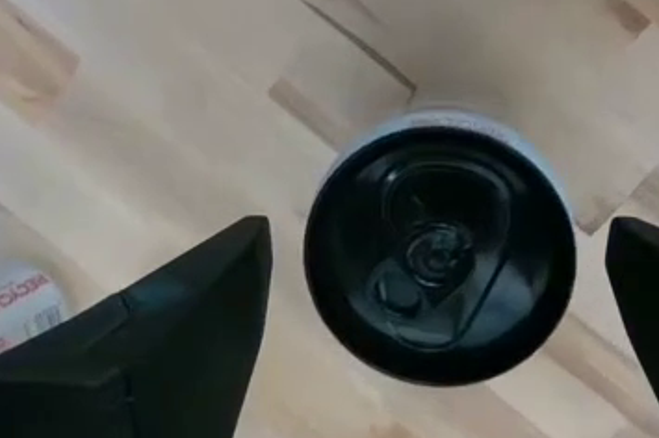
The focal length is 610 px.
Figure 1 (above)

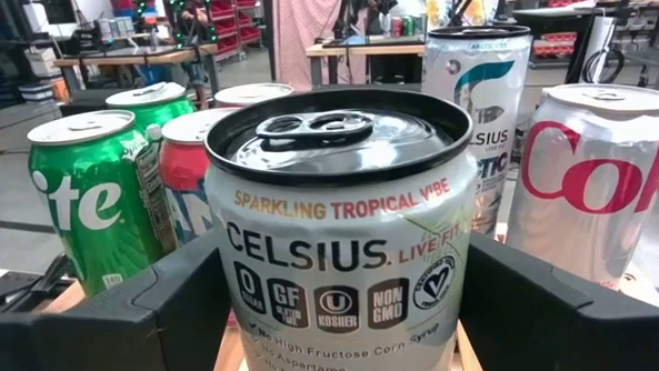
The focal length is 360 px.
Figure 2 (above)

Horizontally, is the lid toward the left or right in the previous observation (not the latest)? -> right
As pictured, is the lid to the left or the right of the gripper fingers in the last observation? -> left
